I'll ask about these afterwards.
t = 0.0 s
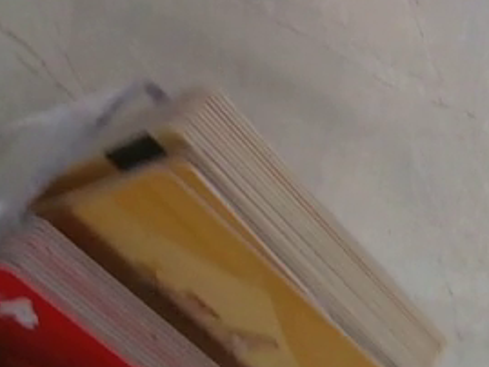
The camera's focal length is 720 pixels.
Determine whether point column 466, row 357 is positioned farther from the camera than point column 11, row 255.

Yes

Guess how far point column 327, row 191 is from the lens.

234 mm

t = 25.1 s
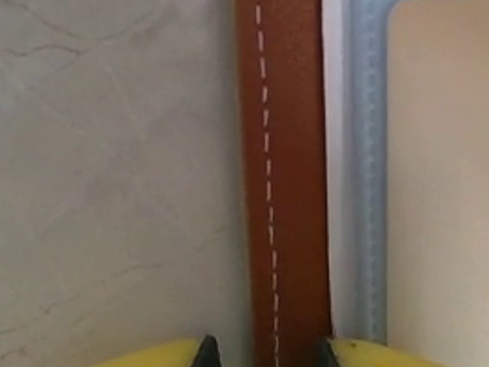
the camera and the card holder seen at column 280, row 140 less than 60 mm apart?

No

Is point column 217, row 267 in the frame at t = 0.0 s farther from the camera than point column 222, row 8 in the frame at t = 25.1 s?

Yes

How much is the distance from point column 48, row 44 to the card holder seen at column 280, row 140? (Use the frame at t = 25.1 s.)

29 mm

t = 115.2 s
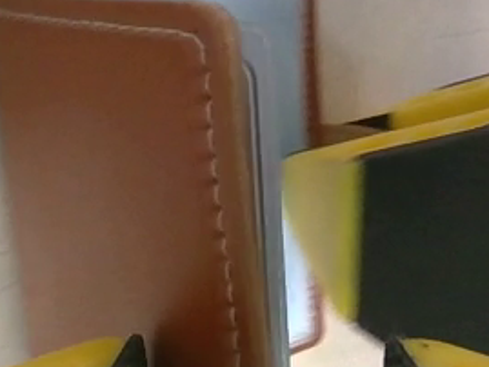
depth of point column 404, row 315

142 mm

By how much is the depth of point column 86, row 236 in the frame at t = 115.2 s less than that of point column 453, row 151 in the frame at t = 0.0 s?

144 mm

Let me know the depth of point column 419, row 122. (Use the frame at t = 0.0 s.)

249 mm

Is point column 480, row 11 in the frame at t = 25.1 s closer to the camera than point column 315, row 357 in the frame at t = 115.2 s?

Yes

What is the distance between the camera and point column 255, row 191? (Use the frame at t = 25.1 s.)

89 mm

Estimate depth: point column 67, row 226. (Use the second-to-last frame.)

86 mm

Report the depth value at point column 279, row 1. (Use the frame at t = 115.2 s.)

173 mm

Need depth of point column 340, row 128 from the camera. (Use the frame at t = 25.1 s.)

87 mm

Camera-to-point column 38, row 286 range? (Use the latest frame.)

134 mm

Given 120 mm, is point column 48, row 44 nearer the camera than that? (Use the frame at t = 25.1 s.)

Yes

